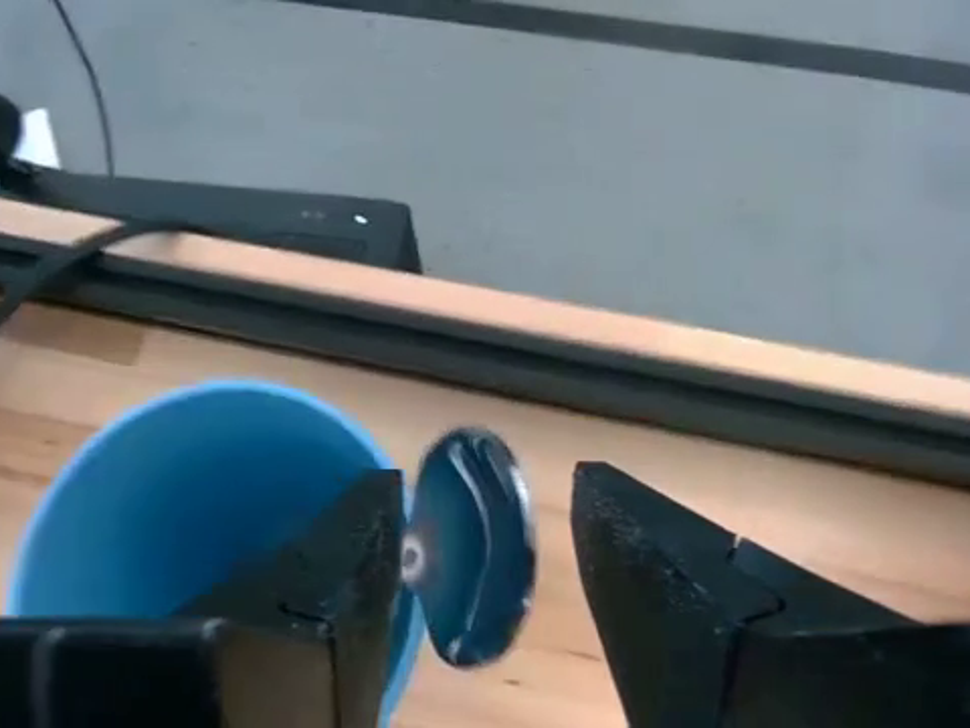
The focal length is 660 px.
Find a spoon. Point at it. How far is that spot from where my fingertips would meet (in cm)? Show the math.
Where the fingertips would meet: at (497, 480), depth ≈ 10.9 cm
Spoon: at (469, 542), depth ≈ 13.3 cm
Ahead = object depth − fingertip depth = 13.3 − 10.9 = 2.4 cm
Right of the fingertips ≈ -0.3 cm
Down from the fingertips ≈ 1.7 cm
Total distance = √(ahead² + right² + down²) = √(2.4² + (-0.3)² + 1.7²) = 3.0 cm
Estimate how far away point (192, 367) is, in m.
0.252
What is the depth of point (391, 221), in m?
0.693
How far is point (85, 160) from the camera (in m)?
1.330
